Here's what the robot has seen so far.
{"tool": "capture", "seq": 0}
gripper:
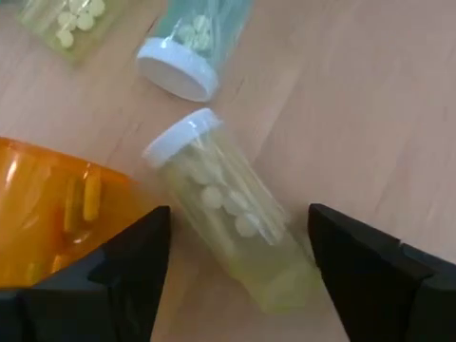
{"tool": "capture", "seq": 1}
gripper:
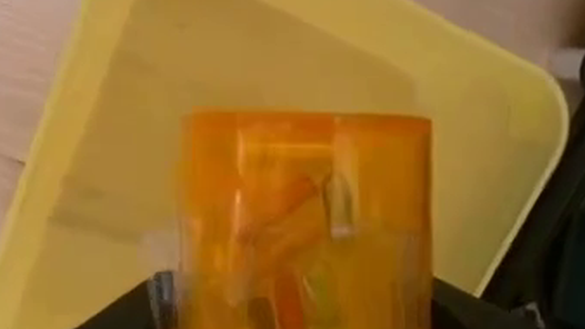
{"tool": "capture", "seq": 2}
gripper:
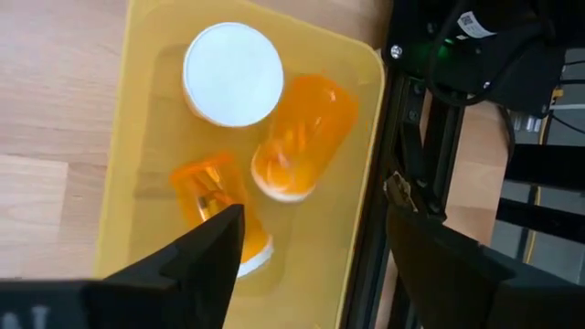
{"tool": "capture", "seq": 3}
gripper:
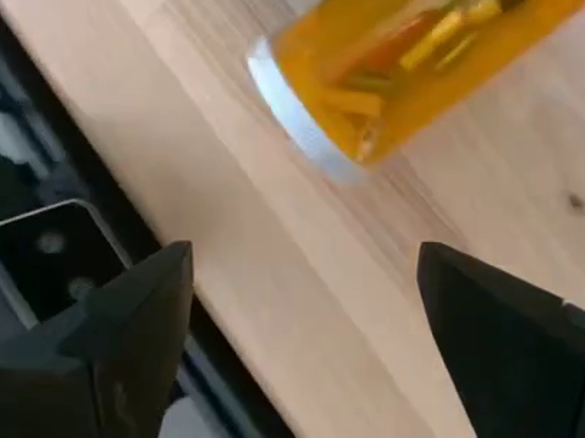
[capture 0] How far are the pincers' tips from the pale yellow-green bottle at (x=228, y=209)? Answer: 17 millimeters
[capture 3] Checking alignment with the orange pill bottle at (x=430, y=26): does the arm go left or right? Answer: right
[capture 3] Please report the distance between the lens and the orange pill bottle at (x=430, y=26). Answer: 104 millimeters
